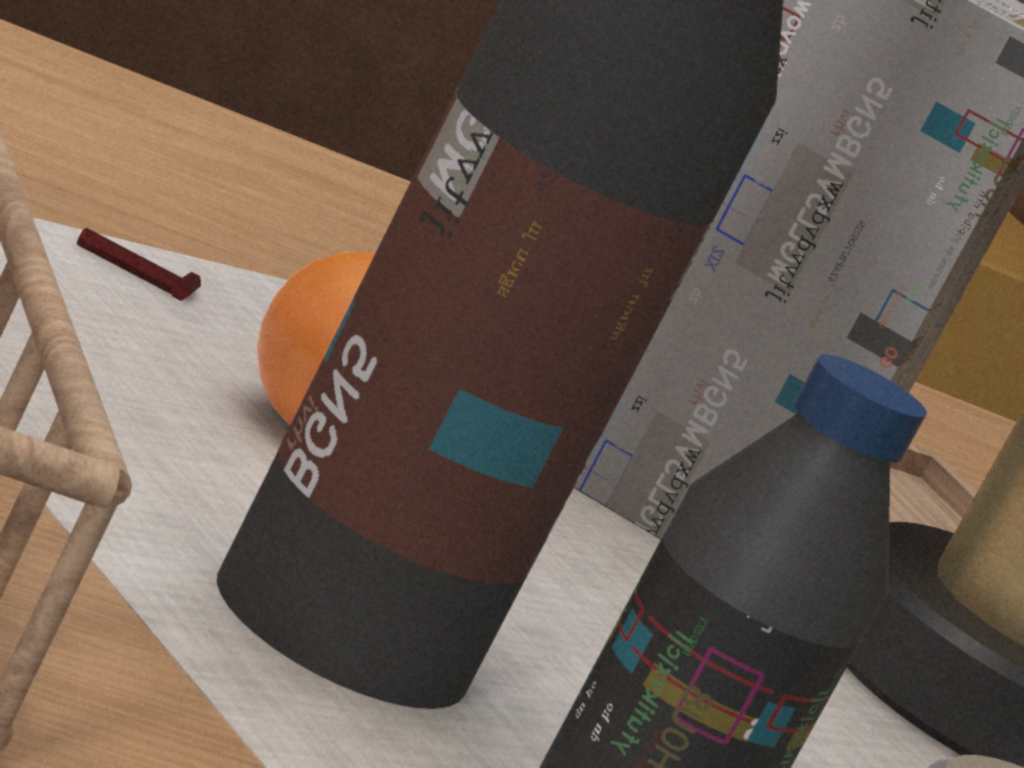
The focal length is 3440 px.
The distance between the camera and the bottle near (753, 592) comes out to 0.831 m.
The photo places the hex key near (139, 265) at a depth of 1.150 m.
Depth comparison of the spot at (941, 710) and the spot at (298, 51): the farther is the spot at (298, 51).
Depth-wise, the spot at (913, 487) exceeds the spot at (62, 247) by 0.221 m.
